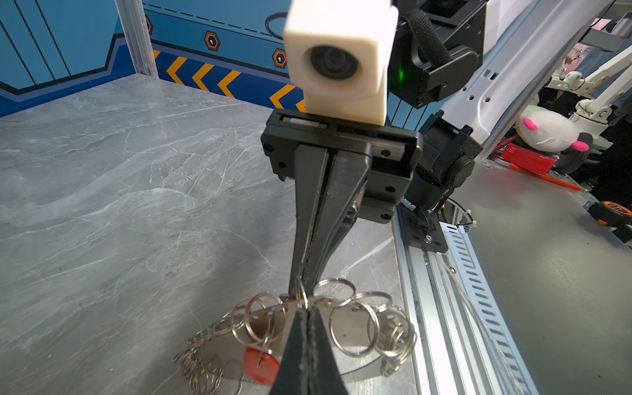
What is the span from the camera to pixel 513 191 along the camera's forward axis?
530mm

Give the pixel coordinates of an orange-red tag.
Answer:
(260, 365)

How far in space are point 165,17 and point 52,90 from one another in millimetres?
313

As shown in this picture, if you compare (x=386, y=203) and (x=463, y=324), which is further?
(x=463, y=324)

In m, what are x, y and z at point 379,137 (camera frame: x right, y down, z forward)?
(0.045, -0.033, 0.140)

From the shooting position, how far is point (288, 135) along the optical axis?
5.41 inches

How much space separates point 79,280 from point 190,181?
172mm

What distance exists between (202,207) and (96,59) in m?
0.552

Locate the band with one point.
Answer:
(345, 325)

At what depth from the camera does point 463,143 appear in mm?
297

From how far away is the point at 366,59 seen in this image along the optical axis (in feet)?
0.241

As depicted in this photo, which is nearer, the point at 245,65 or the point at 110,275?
the point at 110,275

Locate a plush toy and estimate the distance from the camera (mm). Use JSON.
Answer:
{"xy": [547, 130], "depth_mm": 530}

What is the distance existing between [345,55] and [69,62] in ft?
2.416

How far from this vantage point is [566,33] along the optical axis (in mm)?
246

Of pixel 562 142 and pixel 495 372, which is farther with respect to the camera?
pixel 562 142

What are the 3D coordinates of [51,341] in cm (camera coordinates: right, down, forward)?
(-22.1, 12.0, 19.1)

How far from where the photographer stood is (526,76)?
10.60 inches

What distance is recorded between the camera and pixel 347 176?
0.406 ft

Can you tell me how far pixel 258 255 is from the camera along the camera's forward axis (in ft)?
0.940
